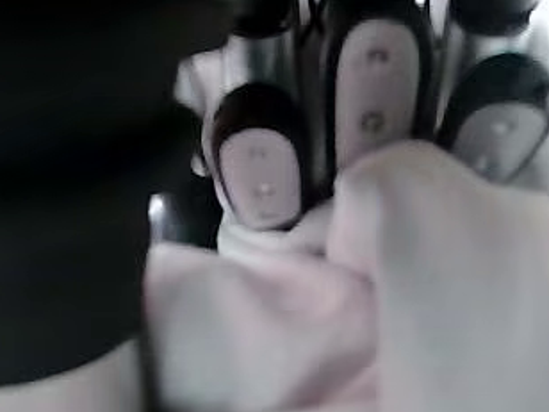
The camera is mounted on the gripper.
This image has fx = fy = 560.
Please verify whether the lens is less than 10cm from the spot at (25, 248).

Yep.

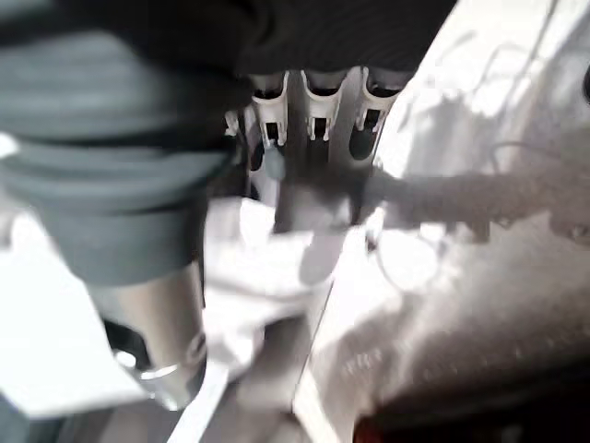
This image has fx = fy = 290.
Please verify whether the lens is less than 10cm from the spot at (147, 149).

Yep.

